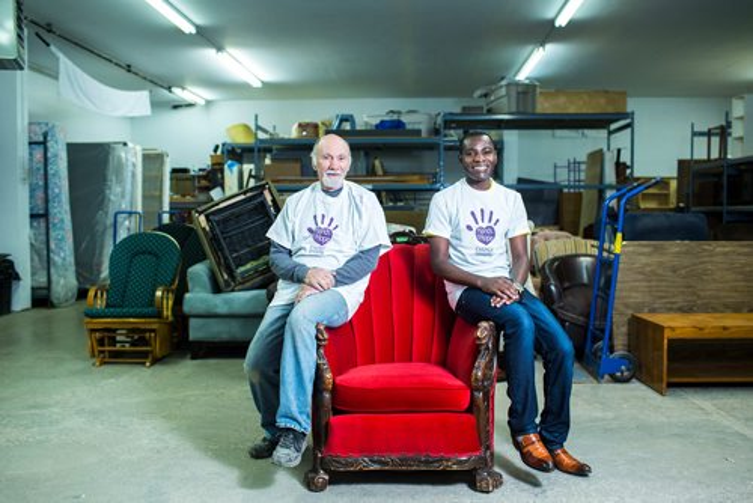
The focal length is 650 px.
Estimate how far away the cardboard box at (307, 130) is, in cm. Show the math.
Edge pixels: (292, 129), (319, 129)
Real size ≈ 36.4 cm
Size in pixels = 319 - 292 = 27 px
Distance from the camera = focal length · real size / size in pixels = 650 · 36.4 / 27 = 876.3 cm
